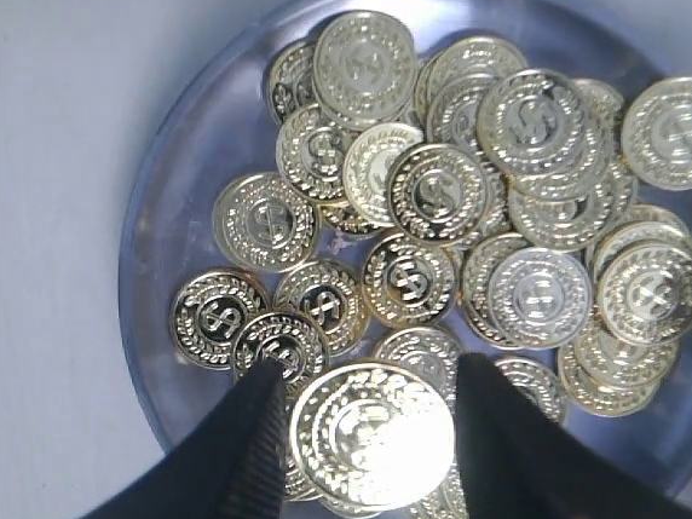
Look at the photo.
### camera to the point at <563, 508> longer than camera to the point at <437, 336>? (Y/N)
N

### If you measured straight from the point at <437, 336> to the point at <563, 508> with a ruler, what would you get?
approximately 13.8 cm

### Determine the distance from the point at <434, 336> to the point at <365, 5>.
approximately 11.4 cm

### Estimate the camera's range to the point at <434, 336>.
approximately 20.5 cm

